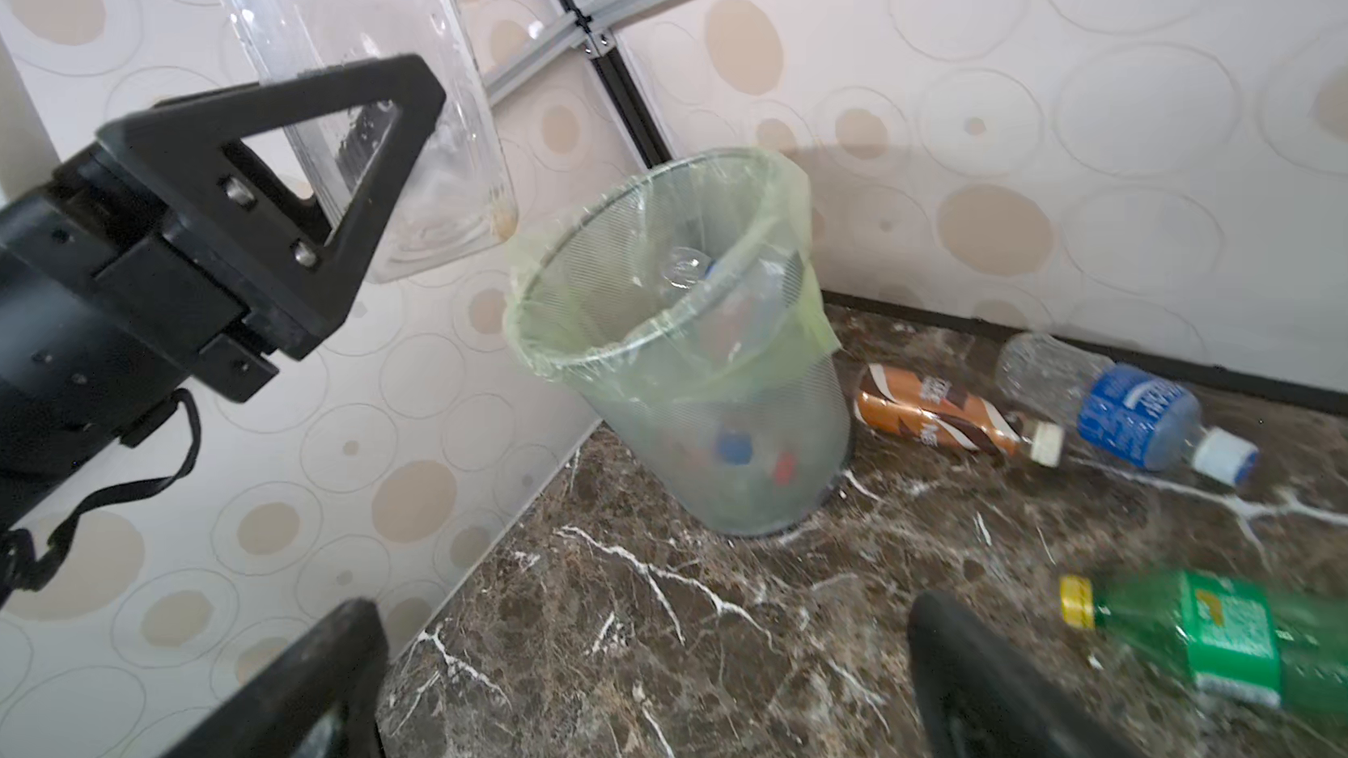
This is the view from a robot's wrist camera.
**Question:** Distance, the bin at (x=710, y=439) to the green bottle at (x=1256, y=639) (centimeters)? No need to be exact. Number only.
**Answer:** 33

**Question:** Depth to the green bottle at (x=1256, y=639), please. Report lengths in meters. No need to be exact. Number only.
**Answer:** 0.29

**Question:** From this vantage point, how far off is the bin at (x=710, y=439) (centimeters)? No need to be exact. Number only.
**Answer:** 45

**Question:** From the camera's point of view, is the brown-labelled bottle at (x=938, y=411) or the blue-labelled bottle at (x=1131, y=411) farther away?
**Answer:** brown-labelled bottle

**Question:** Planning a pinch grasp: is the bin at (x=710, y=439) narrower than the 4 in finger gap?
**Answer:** nope

